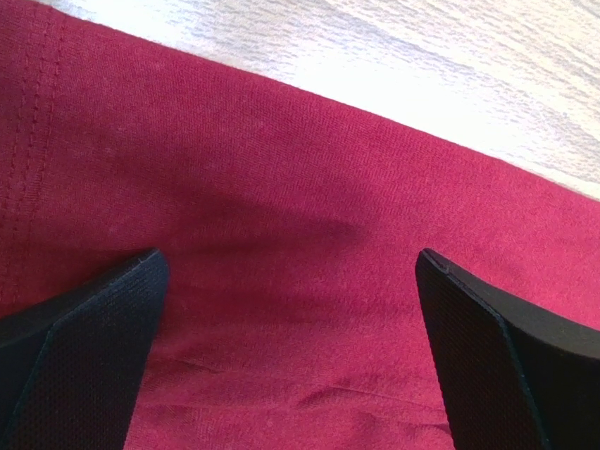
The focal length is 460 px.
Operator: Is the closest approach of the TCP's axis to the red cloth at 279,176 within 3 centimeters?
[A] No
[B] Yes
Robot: [B]
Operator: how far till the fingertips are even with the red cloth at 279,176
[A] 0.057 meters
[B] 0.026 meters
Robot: [B]
